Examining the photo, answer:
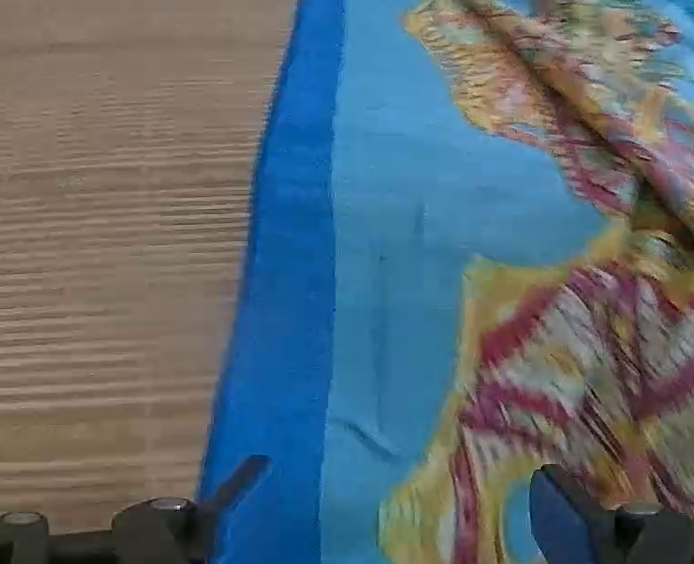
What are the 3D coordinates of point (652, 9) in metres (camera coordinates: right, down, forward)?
(0.269, -0.248, 0.538)

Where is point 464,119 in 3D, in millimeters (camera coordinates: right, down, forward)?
(62, -88, 360)

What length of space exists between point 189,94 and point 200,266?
0.125 m

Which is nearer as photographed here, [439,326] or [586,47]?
[439,326]

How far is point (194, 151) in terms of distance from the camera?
0.309m

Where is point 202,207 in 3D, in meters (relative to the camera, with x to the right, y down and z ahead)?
(-0.061, -0.031, 0.282)

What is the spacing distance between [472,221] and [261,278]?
0.325ft

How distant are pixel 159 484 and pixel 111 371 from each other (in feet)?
0.149

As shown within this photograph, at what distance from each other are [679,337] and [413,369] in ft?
0.388

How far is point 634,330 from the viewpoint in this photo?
0.849 feet

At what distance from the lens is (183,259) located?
26.0 cm

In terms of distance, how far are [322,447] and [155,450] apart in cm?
5.2

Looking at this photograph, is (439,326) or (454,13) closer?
(439,326)

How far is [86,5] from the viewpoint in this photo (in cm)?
40.3

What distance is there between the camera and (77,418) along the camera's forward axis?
0.205 m

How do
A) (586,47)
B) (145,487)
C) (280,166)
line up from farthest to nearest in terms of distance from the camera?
1. (586,47)
2. (280,166)
3. (145,487)

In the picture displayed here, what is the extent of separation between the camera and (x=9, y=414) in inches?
7.91

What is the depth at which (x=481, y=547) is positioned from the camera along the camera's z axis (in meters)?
0.186

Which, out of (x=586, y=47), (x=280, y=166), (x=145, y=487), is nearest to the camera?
(x=145, y=487)

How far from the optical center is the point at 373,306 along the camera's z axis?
0.252 metres

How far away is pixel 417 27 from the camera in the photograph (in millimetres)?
435

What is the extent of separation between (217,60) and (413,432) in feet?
0.822

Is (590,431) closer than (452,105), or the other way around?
(590,431)
